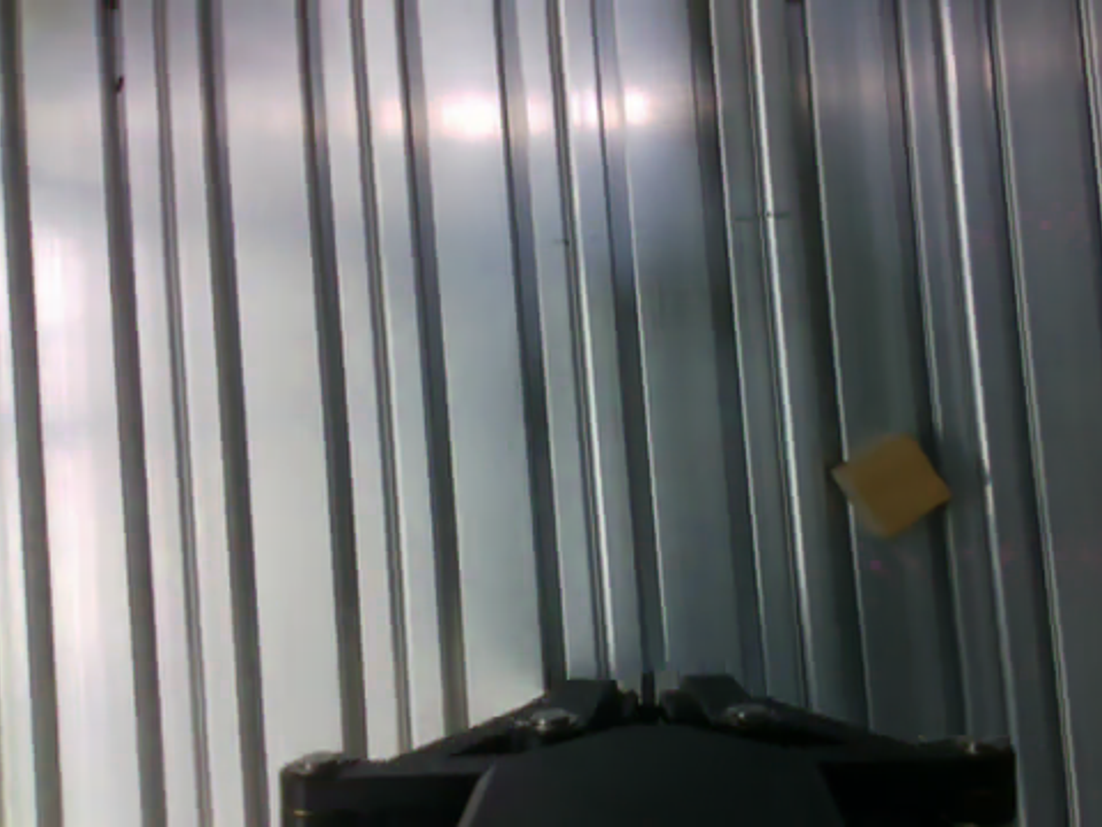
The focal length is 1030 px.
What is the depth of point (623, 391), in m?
0.411
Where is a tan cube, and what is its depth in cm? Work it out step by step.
Location: (887, 478)
Edge pixels: (854, 508), (928, 462)
Size in the image = √((928 − 854)² + (508 − 462)²) = 87 px
Physical size ≈ 3.2 cm
Distance from the camera = focal length × physical size / size in the image = 1030 × 3.2 / 87 = 37.9 cm
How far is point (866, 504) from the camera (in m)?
0.389
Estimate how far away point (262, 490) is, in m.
0.406
